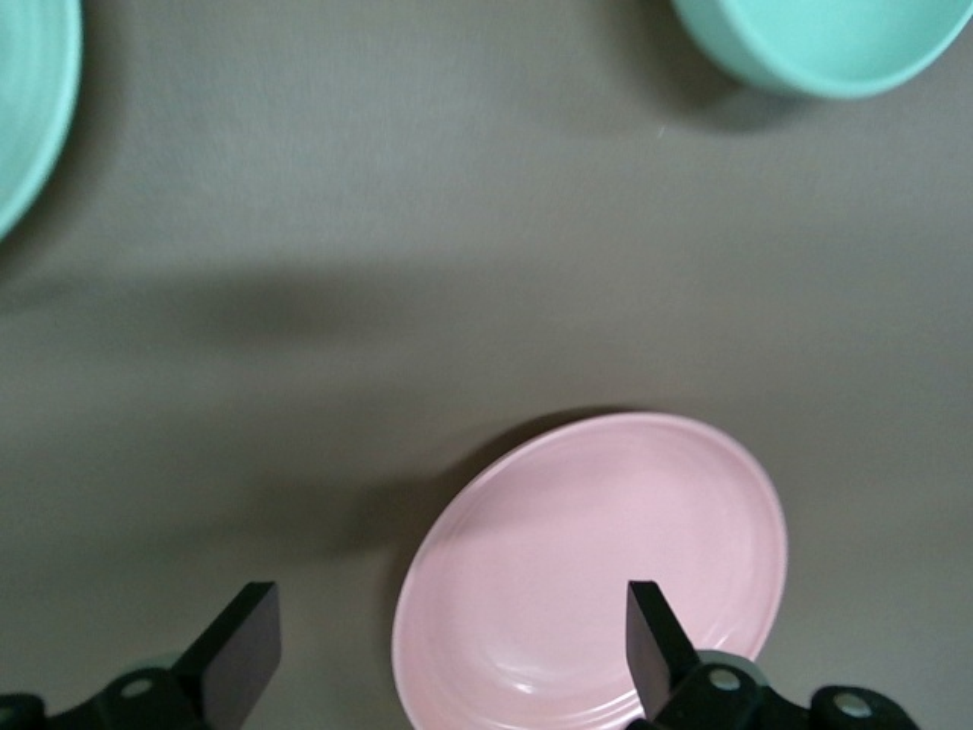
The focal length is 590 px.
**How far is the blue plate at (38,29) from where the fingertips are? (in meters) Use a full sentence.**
The separation between the fingertips and the blue plate at (38,29) measures 0.207 meters.

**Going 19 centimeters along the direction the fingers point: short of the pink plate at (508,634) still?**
No

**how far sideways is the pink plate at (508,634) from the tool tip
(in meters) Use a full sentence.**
Centering the tool tip on the pink plate at (508,634) calls for a sideways translation of 0.018 meters right.

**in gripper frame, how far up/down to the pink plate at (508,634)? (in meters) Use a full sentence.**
In the end effector's frame, the vertical correction needed to align with the pink plate at (508,634) is 0.076 meters down.

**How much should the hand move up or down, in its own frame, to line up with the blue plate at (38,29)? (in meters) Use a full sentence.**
In gripper coordinates, the vertical correction needed to align with the blue plate at (38,29) is 0.163 meters up.

